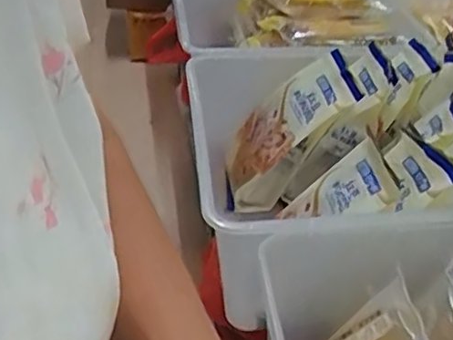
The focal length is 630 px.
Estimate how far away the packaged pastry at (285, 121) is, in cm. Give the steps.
Opposite edges: (344, 58), (232, 196)
Physical span ≈ 19.6 cm
Span in the image = √((344 - 232)² + (196 - 58)²) = 178 px
Distance from the camera = focal length · physical span / span in the image = 630 · 19.6 / 178 = 69.4 cm
